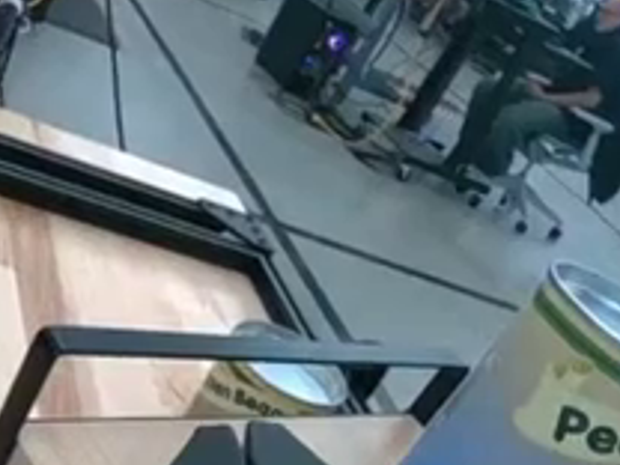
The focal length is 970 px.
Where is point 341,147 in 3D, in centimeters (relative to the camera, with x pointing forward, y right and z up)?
(476.0, 12.4, 39.4)

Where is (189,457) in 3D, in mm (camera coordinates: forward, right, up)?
(94, -12, -22)

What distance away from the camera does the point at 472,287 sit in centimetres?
392.5

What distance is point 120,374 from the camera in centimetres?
58.6

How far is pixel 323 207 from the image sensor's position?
3835 millimetres

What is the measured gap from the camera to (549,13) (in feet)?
16.666

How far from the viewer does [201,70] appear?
15.359ft

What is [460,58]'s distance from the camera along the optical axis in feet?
16.407

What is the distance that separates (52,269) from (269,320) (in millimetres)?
188

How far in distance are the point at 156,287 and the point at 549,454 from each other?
470 millimetres

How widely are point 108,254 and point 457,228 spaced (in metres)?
3.906

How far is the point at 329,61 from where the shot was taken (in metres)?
4.980

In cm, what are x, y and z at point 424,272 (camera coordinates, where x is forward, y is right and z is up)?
(377.3, 40.9, -15.8)

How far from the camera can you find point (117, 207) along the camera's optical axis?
0.771 metres

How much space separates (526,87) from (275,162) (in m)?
1.510

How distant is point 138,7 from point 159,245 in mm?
4173

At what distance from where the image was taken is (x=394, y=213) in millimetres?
4261

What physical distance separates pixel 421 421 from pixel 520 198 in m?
4.786
